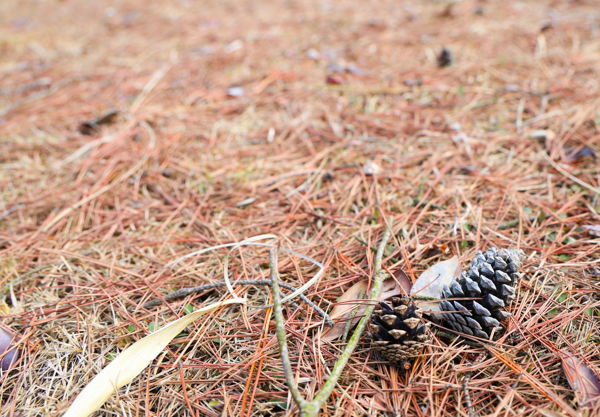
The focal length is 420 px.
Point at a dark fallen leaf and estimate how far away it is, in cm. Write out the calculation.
Position in the image: (348, 308)
Endpoints: (321, 336), (407, 277)
Size in the image = √((407 - 321)² + (336 - 277)²) = 104 px
Actual size ≈ 6.4 cm
Distance from the camera = focal length · actual size / size in the image = 420 · 6.4 / 104 = 25.8 cm
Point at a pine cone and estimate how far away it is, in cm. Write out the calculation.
Position in the image: (485, 286)
Endpoints: (455, 330), (510, 252)
Size in the image = √((510 - 455)² + (330 - 252)²) = 95 px
Actual size ≈ 5.3 cm
Distance from the camera = focal length · actual size / size in the image = 420 · 5.3 / 95 = 23.4 cm
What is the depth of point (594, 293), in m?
0.25
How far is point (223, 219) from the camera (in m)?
0.34
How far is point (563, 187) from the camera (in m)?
0.33
